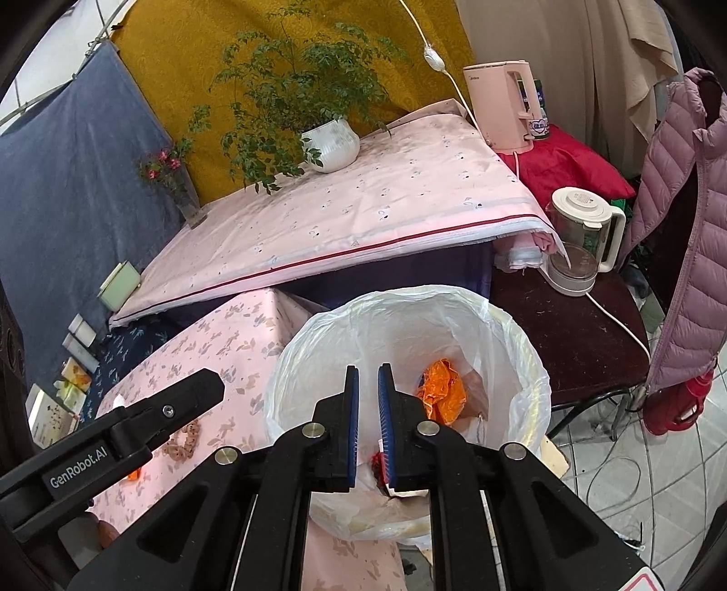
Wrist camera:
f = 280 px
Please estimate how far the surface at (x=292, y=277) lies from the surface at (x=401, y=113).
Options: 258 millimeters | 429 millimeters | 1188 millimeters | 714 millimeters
714 millimeters
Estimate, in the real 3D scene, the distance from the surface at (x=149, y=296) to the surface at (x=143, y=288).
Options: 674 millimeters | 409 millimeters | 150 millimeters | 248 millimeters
248 millimeters
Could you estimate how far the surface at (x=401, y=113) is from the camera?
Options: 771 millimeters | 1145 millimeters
771 millimeters
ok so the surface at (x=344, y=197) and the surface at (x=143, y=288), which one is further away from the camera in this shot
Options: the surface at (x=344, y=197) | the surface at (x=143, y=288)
the surface at (x=143, y=288)
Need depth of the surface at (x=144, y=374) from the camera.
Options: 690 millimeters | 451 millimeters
451 millimeters
